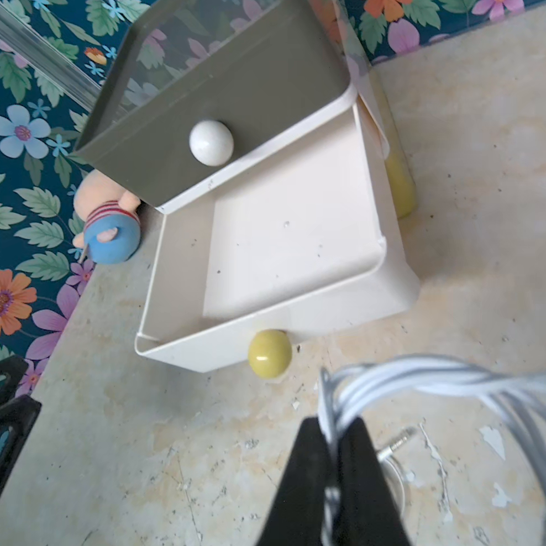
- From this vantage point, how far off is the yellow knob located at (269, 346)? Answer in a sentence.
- The yellow knob located at (269, 346) lies at roughly 23.2 centimeters from the camera.
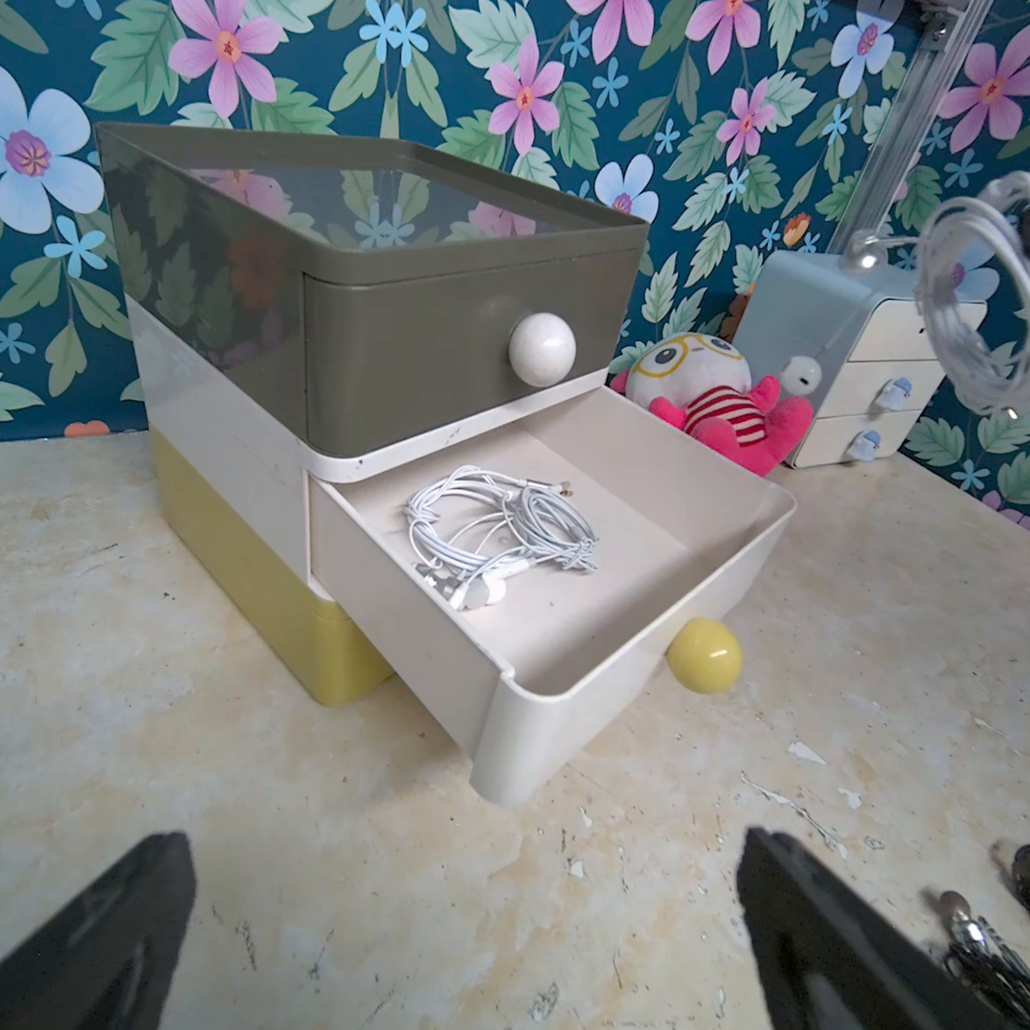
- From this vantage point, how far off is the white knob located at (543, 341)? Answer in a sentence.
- The white knob located at (543, 341) lies at roughly 24.2 centimeters from the camera.
